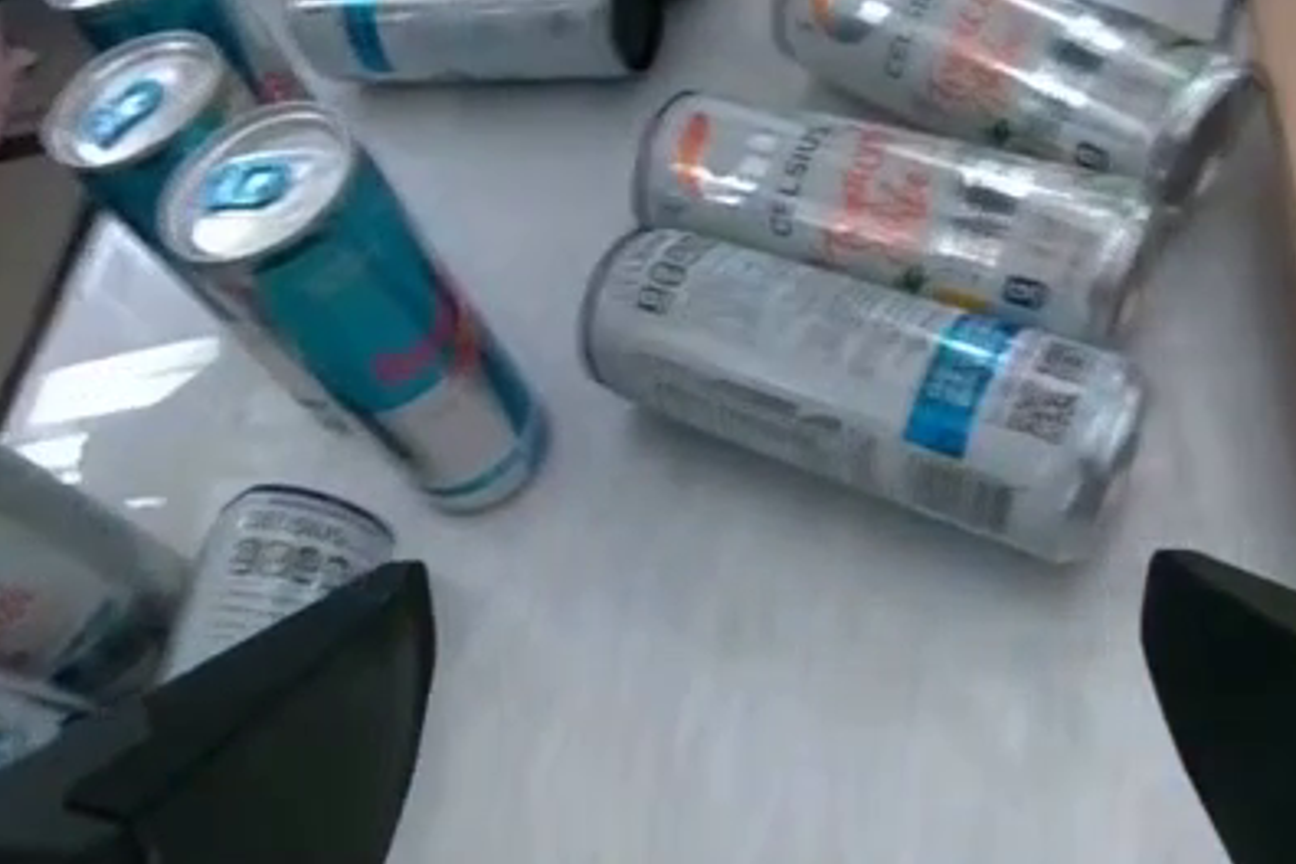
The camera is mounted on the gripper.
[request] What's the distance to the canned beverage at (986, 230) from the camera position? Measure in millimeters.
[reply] Roughly 297 millimeters
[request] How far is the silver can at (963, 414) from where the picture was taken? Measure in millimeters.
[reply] Roughly 268 millimeters
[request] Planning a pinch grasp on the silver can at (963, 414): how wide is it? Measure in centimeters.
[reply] Roughly 5.4 centimeters
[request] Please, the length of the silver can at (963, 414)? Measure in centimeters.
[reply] Roughly 15.9 centimeters
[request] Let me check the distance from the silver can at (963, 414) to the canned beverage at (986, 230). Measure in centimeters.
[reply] Roughly 6.1 centimeters
